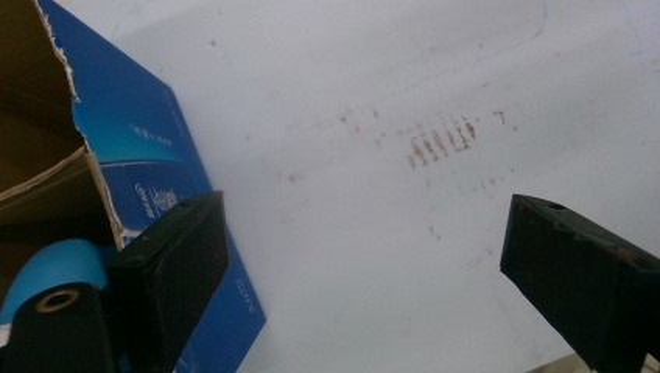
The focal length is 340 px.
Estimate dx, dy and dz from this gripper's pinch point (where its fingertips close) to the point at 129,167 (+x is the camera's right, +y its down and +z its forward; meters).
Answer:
(-0.117, -0.018, 0.067)

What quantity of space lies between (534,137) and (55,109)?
0.398m

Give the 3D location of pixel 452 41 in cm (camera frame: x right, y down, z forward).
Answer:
(10.9, -13.1, 30.2)

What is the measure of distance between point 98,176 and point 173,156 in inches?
3.70

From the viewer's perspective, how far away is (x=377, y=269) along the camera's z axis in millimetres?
298

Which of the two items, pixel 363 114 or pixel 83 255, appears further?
pixel 363 114

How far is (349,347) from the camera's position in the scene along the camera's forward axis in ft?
0.974

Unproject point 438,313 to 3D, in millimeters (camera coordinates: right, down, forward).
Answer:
(95, 111, 297)

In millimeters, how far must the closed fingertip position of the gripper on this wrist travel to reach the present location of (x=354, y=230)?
188

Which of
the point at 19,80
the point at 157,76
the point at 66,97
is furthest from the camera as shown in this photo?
the point at 157,76

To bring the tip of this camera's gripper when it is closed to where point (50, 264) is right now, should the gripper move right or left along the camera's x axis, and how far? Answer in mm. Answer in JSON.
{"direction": "left", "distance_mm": 139}

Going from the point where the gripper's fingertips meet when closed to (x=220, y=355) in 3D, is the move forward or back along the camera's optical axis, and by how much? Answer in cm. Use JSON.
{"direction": "forward", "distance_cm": 9.1}

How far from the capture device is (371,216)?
29.9cm

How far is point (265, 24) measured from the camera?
11.88 inches

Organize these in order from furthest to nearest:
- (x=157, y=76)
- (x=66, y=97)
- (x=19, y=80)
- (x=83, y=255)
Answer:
(x=157, y=76), (x=66, y=97), (x=19, y=80), (x=83, y=255)

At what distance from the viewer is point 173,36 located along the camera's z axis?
30.1 cm

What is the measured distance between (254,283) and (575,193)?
0.977 ft

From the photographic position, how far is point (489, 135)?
0.989ft

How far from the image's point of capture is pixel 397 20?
0.988ft

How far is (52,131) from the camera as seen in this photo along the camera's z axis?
259 millimetres

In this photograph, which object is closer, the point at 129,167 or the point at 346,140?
the point at 129,167

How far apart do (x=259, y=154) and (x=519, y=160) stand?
0.232 meters

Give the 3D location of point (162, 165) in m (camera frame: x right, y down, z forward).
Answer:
(-0.110, -0.014, 0.220)

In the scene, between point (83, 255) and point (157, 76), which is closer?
point (83, 255)

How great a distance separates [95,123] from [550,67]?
353 mm

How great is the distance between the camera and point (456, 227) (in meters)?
0.298

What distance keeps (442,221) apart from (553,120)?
137 millimetres
